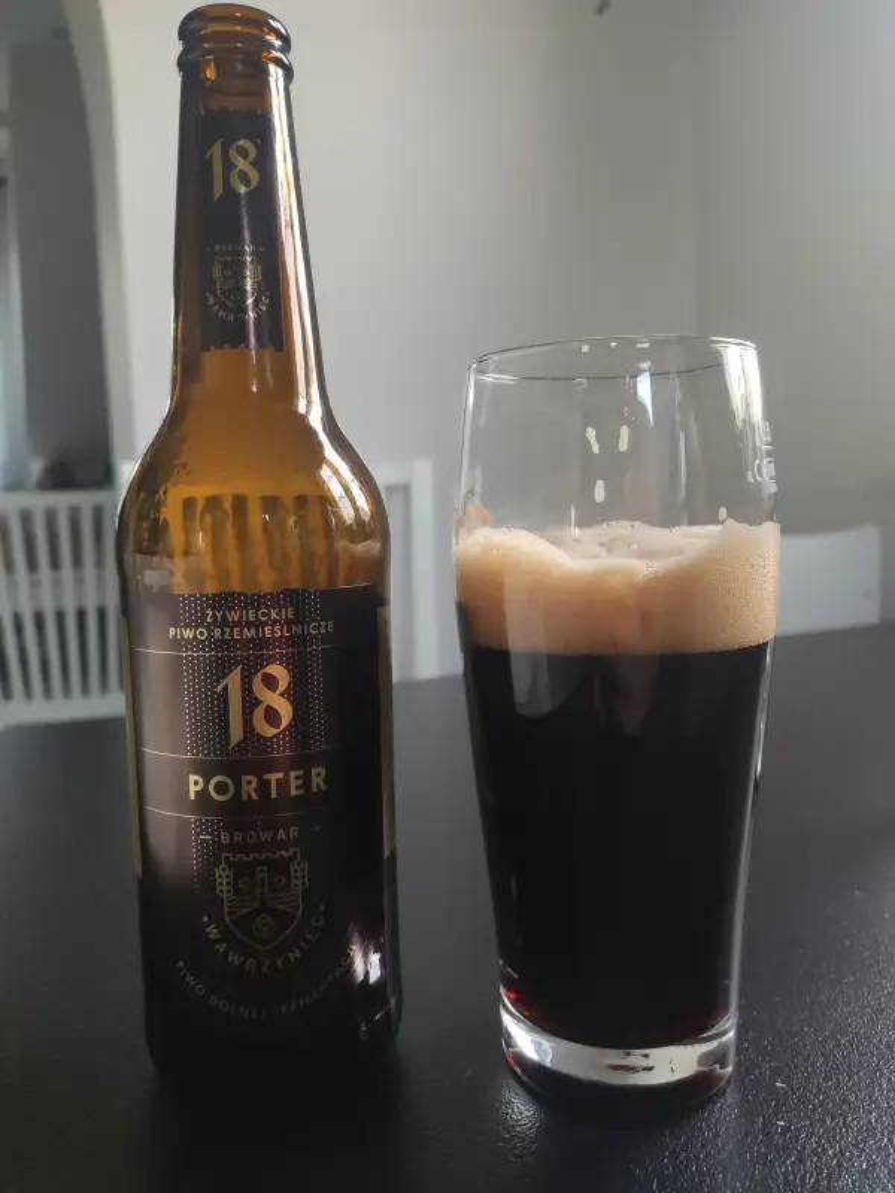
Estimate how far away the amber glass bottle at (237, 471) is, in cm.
23.0
